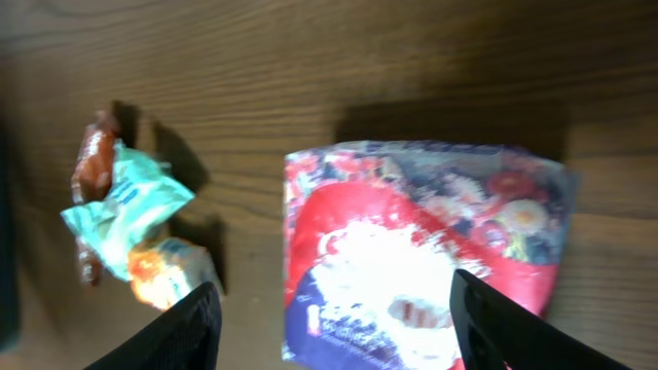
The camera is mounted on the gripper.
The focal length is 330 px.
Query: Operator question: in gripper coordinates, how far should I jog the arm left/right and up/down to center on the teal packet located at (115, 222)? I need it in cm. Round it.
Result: 17 to the left, 7 down
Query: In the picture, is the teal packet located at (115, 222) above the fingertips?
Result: yes
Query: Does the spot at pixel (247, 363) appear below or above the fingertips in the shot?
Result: below
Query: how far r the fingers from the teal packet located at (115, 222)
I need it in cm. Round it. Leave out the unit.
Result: 24
